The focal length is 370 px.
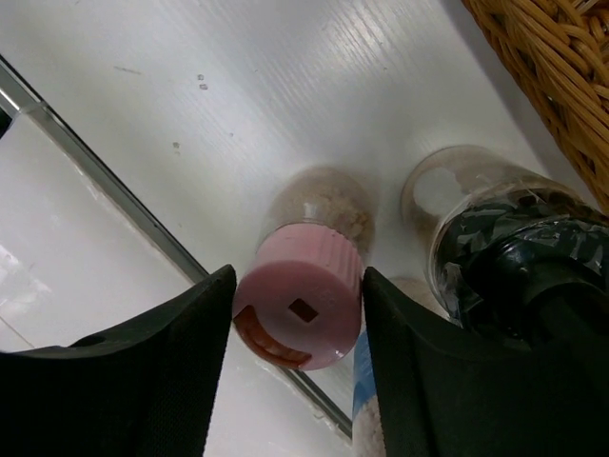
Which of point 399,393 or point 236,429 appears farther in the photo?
point 236,429

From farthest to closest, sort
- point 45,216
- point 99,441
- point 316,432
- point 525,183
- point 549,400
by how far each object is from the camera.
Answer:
point 316,432 → point 45,216 → point 525,183 → point 99,441 → point 549,400

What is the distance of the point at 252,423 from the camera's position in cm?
28.9

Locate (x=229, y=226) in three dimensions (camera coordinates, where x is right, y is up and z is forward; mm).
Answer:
(-53, 0, 238)

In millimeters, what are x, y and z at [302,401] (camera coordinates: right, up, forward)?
(-8, -130, 276)

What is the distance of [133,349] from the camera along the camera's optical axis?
0.225 feet

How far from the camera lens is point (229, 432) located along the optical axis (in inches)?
11.62

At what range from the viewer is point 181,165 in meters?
0.227

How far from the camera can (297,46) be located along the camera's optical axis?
0.197 metres

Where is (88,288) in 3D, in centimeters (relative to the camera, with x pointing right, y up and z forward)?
(-15.9, -4.5, 26.2)

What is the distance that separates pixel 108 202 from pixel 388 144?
17.7cm

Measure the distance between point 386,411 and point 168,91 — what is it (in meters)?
0.198

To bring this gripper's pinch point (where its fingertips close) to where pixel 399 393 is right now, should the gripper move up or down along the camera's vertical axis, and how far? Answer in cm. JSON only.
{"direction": "down", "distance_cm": 2.0}

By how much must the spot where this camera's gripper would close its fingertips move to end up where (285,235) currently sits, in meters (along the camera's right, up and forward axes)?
(-0.004, 0.015, -0.007)

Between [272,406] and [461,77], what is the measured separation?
254mm

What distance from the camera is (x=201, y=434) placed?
0.350ft

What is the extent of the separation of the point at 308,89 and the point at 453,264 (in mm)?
129

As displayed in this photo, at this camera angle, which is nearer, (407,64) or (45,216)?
(407,64)

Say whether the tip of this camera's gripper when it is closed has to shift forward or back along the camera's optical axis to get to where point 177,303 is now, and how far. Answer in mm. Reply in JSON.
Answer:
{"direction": "back", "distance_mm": 46}

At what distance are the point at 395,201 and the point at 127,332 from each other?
0.555ft

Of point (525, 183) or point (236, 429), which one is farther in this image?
point (236, 429)

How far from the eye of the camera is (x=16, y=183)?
0.239 metres

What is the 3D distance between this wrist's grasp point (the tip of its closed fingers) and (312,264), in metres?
0.025

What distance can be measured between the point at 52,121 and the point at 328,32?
0.175m

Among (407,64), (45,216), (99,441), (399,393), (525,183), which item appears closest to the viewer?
(99,441)

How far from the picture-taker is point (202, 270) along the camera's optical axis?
252 millimetres

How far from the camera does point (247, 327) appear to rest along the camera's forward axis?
13.5cm
